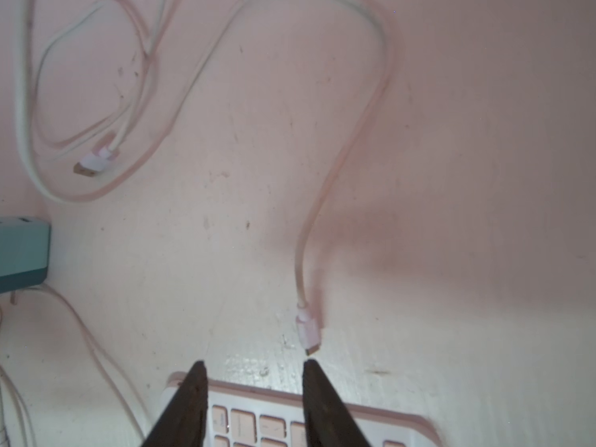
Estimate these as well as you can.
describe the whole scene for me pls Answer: White cables lie loosely across a pale, pinkish, marked surface, with a connector end near the middle and another at the upper left. A teal boxy item sits at the left edge with a cable beside it. Two dark gripper fingers reach in from the bottom, over part of a white keyboard.
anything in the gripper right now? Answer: No, nothing held.
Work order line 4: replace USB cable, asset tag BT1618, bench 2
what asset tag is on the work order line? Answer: The asset tag is BT1618.
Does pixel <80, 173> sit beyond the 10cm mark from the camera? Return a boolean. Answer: True
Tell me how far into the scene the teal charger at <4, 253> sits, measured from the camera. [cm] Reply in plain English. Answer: 14.9cm from the camera.
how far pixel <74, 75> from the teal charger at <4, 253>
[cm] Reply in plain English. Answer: roughly 12.3cm
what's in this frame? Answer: A pale surface with white cables, a teal block-shaped object at the left edge and part of a white keyboard at the bottom, seen past dark gripper fingers.
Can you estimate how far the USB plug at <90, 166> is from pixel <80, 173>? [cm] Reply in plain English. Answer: My estimate is 1.3cm.
